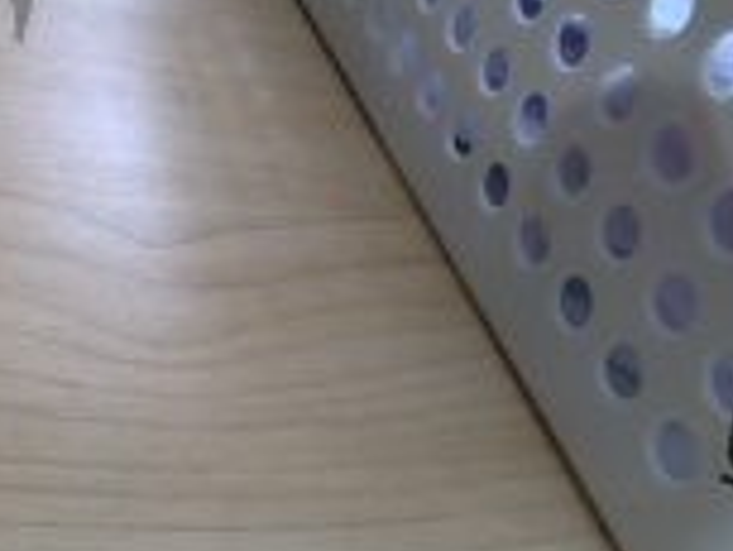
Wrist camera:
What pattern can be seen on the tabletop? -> It has thin, wavy wood-grain lines running across it.
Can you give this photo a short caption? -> Perforated pale panel beside a wooden surface
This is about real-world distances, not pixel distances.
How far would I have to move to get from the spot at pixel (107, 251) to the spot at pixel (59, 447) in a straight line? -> 4.6 centimeters
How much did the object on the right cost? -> The photo doesn't show its price, so I can't tell.
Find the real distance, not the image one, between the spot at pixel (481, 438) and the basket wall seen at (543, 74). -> 6.5 centimeters
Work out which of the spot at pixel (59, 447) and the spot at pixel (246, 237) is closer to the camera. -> the spot at pixel (59, 447)
